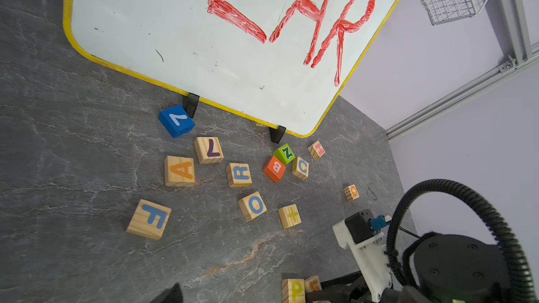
Prompt: The blue cube at (175, 119) — how wide is it in reality, in cm? Return JSON.
Response: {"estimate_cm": 3.1}

Prompt: Estimate the distance that separates the whiteboard at (186, 37) and the block at (151, 215). Use cm. Return JSON.
Response: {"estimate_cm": 19.4}

Prompt: From where this photo was taken, how far away is the blue cube at (175, 119), in cm? Return JSON.
Response: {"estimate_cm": 27.7}

Prompt: What depth does the camera see the whiteboard at (186, 37) at, in cm? Return JSON.
Response: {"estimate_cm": 25.7}

Prompt: Please report the distance between the lens and the block at (151, 215). Use cm. Return JSON.
Response: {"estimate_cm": 22.3}

